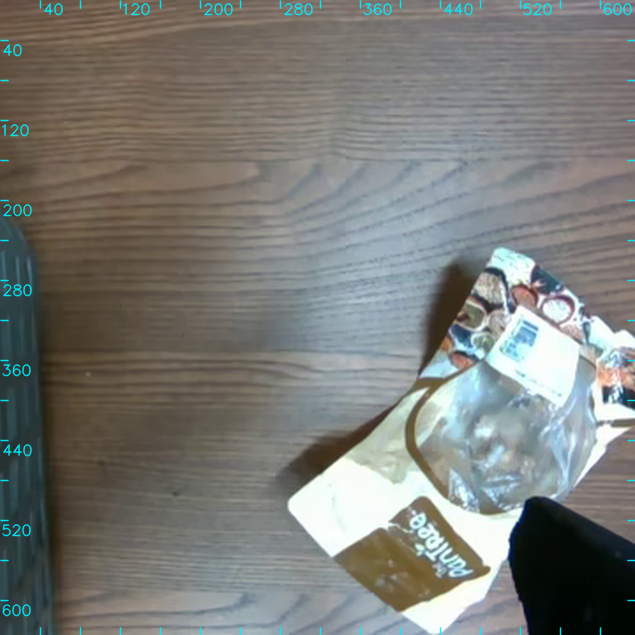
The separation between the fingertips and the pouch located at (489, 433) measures 11.5 inches.
